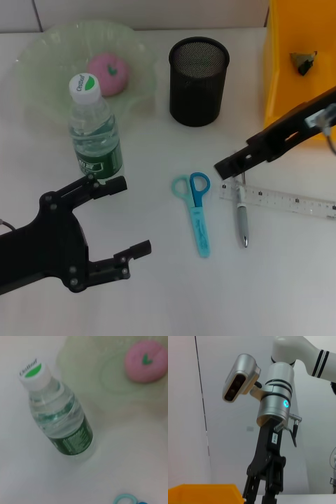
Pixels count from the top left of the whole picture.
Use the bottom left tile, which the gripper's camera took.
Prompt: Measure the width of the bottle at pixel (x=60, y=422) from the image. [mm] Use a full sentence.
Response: The width across the bottle at pixel (x=60, y=422) works out to 56 millimeters.

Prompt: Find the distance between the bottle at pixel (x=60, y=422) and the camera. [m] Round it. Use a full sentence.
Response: Measured from the camera, the bottle at pixel (x=60, y=422) is 0.29 meters away.

